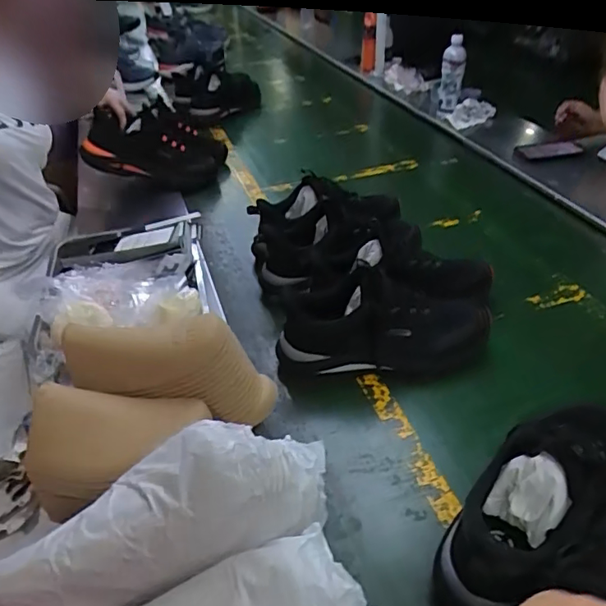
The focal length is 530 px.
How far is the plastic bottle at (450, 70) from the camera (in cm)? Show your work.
Opposite edges: (455, 33), (445, 117)
Real span ~ 21.9 cm
Span in the image = sqrt((455 - 445)**2 + (117 - 33)**2) = 85 px
Depth = focal length * real span / span in the image = 530 * 21.9 / 85 = 136.6 cm
